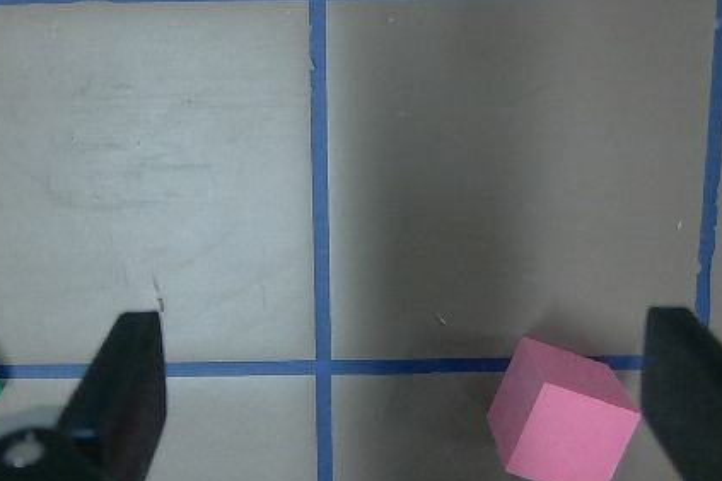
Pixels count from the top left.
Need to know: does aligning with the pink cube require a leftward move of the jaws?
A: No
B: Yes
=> A
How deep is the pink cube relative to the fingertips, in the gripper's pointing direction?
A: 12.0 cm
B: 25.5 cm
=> B
